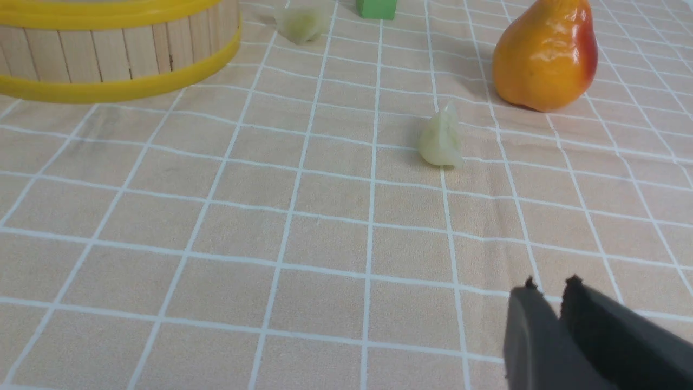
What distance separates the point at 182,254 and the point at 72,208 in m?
0.069

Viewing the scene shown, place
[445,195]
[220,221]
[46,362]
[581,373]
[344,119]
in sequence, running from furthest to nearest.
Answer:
[344,119]
[445,195]
[220,221]
[46,362]
[581,373]

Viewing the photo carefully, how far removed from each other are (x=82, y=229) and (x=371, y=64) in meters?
0.272

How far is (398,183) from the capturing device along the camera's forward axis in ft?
1.059

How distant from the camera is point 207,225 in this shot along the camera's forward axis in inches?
10.75

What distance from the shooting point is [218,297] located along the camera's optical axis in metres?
0.241

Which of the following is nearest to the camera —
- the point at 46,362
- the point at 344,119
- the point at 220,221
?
the point at 46,362

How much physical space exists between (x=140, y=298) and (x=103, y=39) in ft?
0.583

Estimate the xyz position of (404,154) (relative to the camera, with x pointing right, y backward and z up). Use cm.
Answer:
(3.3, -34.6, 3.5)

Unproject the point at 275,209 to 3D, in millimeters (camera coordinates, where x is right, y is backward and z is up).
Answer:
(-48, -290, -3)

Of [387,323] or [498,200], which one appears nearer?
[387,323]

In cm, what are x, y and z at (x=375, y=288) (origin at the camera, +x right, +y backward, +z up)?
(1.0, -25.8, -4.5)

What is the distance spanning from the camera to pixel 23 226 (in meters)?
0.255

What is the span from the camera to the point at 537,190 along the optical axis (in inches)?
13.28

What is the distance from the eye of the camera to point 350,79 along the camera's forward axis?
41.0 cm

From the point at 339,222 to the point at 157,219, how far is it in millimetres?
101

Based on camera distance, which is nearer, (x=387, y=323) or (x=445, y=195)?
(x=387, y=323)

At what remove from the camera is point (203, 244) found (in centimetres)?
26.4

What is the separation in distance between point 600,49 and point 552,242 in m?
0.330

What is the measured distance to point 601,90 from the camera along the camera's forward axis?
0.460 meters

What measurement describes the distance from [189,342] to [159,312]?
22 millimetres

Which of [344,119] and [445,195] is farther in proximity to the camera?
[344,119]

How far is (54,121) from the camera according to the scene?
12.53 inches
